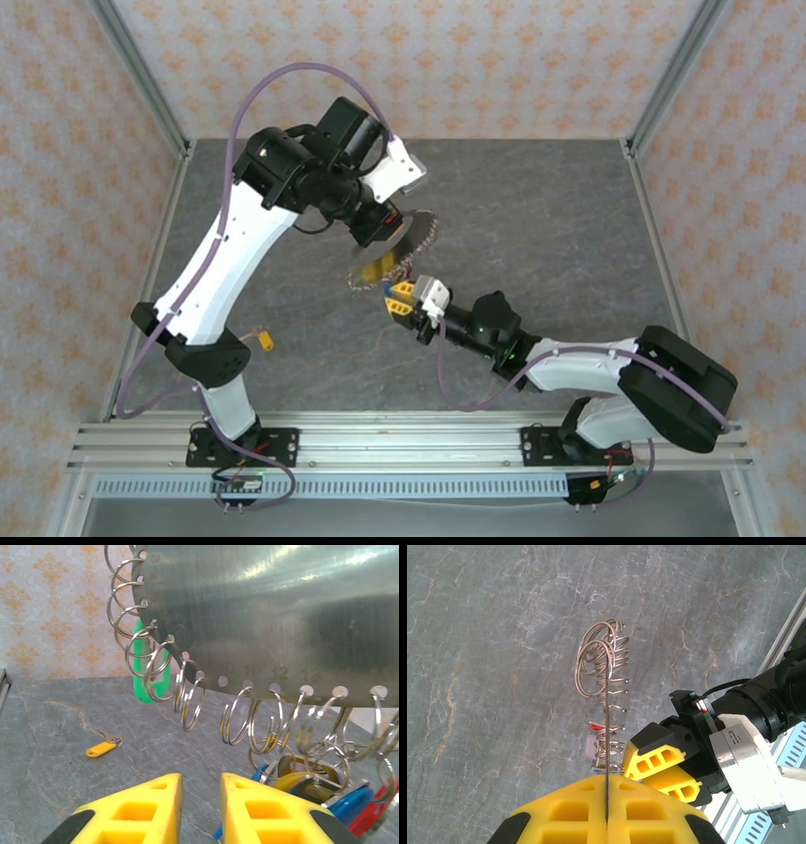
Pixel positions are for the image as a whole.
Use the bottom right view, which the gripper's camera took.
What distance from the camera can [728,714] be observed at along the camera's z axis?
0.638 feet

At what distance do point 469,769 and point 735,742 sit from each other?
1.331 ft

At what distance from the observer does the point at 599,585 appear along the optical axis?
45.4cm

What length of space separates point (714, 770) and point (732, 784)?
0.060 meters

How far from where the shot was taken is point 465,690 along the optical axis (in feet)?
1.365

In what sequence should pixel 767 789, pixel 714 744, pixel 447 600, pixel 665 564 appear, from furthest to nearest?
pixel 665 564
pixel 447 600
pixel 714 744
pixel 767 789

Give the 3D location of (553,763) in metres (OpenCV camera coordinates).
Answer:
(-0.085, 0.116, 0.412)

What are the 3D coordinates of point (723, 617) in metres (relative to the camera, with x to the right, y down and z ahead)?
(0.228, -0.148, 0.464)

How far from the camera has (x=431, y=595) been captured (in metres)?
0.431

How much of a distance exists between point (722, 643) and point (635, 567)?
217 mm

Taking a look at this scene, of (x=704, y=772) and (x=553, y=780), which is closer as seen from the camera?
(x=704, y=772)

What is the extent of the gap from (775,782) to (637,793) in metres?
0.106

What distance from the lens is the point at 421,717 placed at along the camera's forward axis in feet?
1.334

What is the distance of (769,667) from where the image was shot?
1.504 feet

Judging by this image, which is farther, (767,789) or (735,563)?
(735,563)

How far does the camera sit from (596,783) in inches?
3.21

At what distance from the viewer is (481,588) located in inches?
17.26
